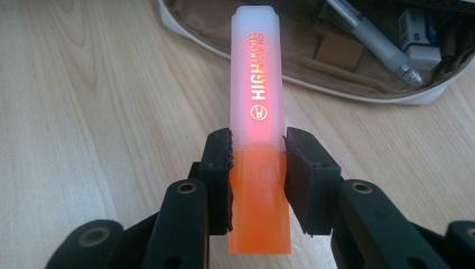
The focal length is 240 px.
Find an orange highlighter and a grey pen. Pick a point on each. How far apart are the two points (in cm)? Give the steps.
Orange highlighter: pixel (259, 235), depth: about 7.5 cm
Grey pen: pixel (387, 52), depth: about 15.6 cm
Gap across the image: about 12.3 cm
Depth gap = 15.6 - 7.5 = 8.1 cm
Straight-line distance = sqrt(gap across the image^2 + depth gap^2) = sqrt(12.3^2 + 8.1^2) = 14.7 cm
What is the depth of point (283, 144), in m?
0.09
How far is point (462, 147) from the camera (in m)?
0.15
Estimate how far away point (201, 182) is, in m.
0.07
